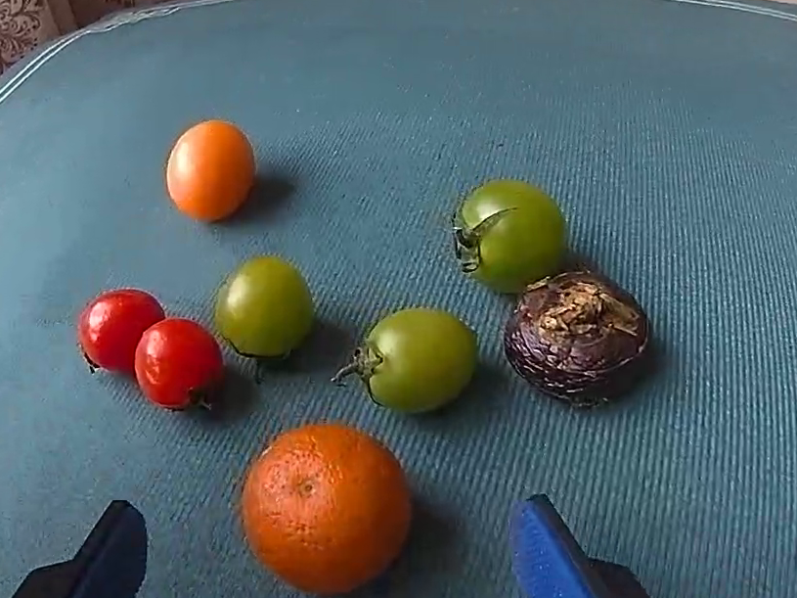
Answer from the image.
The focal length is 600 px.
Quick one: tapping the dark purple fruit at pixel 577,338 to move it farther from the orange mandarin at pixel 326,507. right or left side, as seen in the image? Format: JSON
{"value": "left"}
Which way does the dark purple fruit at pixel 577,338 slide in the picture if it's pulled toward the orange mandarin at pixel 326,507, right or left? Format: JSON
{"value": "left"}
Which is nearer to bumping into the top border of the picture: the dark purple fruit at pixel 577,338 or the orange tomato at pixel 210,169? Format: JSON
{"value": "the orange tomato"}
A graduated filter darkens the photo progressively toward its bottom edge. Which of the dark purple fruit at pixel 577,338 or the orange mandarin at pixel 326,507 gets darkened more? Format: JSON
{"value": "the orange mandarin"}
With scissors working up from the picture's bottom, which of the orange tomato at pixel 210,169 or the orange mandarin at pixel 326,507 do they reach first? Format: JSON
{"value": "the orange mandarin"}
